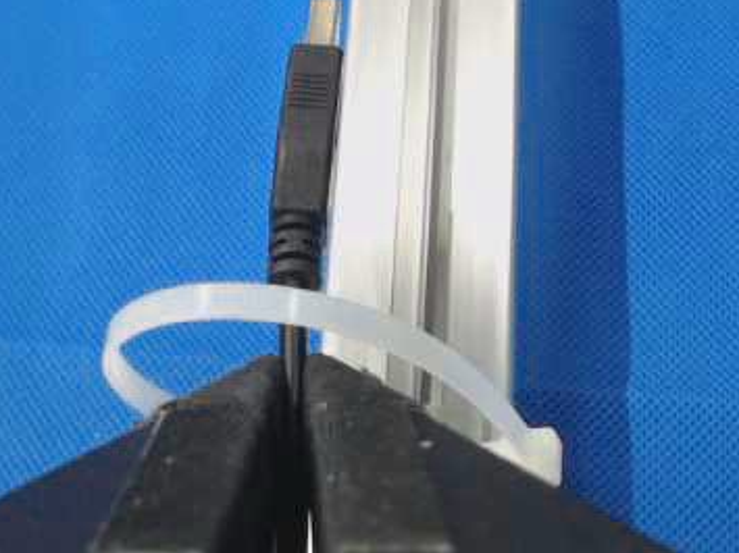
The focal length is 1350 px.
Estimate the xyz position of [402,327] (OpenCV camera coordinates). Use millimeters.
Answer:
(4, 6, 157)

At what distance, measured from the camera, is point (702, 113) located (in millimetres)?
259

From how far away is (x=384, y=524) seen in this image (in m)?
0.089

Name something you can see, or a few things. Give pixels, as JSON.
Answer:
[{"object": "thin black wire", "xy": [307, 136]}]

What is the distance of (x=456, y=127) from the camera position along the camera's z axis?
0.221 metres

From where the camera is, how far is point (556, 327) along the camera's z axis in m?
0.238

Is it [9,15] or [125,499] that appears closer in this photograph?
[125,499]

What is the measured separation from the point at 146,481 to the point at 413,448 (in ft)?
0.074

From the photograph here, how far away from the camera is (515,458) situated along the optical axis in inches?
7.39

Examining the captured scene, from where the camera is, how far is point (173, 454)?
10.8 centimetres

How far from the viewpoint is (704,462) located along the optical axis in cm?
22.5

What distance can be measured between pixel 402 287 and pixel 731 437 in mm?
63

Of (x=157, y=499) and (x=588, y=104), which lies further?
(x=588, y=104)

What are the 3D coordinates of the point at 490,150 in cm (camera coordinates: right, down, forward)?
(1.9, -2.0, 21.8)

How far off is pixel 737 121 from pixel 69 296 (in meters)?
0.128

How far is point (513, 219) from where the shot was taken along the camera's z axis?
8.34 inches

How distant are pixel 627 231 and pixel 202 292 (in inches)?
4.47

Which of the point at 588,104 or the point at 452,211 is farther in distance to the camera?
the point at 588,104
